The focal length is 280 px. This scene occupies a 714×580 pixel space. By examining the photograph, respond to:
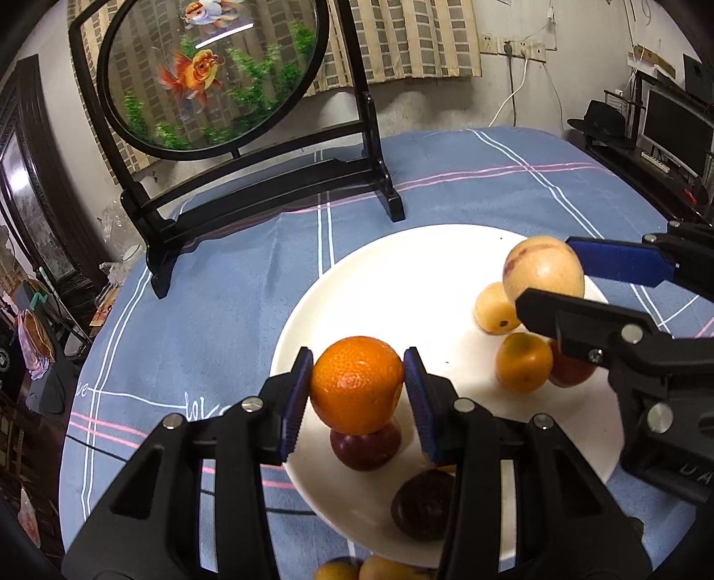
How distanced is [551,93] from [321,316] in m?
1.28

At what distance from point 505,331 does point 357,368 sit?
128 mm

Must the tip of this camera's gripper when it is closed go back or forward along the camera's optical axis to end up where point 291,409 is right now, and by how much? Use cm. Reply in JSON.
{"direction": "back", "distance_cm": 5.2}

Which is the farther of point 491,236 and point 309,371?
point 491,236

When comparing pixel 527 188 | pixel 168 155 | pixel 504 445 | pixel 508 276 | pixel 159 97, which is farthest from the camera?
pixel 527 188

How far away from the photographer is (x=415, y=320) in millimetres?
207

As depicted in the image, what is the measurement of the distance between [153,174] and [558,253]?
1.27 meters

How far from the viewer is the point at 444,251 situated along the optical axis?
0.753 feet

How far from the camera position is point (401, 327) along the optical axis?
0.20 metres

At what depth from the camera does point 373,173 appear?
1.106ft

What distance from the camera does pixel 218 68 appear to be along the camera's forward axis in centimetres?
20.8

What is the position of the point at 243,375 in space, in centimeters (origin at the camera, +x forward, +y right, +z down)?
(20.3, -9.3, 7.6)

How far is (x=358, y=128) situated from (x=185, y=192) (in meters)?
0.24

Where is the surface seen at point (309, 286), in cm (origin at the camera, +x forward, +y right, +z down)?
(26.3, -4.6, 0.3)

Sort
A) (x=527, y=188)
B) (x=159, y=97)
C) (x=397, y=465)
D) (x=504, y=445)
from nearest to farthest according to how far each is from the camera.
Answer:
(x=504, y=445)
(x=397, y=465)
(x=159, y=97)
(x=527, y=188)

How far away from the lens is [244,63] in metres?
0.21

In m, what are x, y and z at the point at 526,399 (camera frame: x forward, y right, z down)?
(0.146, 0.114, 0.078)

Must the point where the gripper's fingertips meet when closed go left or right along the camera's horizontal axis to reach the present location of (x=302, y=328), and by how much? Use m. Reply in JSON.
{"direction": "left", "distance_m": 0.039}

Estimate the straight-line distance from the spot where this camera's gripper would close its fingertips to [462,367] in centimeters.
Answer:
8.9

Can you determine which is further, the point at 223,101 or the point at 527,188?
the point at 527,188

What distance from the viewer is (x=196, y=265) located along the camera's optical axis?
33.1cm

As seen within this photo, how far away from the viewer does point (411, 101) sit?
803mm

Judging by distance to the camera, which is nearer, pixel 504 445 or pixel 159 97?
pixel 504 445

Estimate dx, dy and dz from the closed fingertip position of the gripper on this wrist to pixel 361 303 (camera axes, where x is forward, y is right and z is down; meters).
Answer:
(0.088, 0.004, -0.018)

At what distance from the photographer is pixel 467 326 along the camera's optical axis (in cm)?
19.4

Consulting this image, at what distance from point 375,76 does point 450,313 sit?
0.80m

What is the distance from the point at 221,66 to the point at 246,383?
0.33 meters
